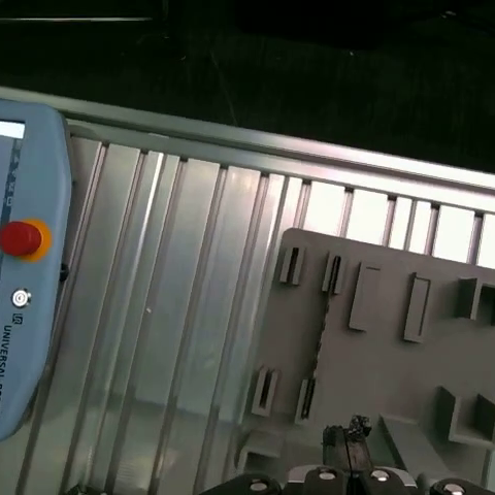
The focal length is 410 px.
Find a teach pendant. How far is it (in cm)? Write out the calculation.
Location: (12, 268)
Opposite edges: (21, 103), (21, 420)
Apparent size = 420 − 103 = 317 px
True size ≈ 27.4 cm
Distance from the camera = focal length × true size ÷ apparent size = 410 × 27.4 ÷ 317 = 35.4 cm
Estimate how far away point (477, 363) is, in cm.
35.0
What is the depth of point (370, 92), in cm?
120.4
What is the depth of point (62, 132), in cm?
36.0
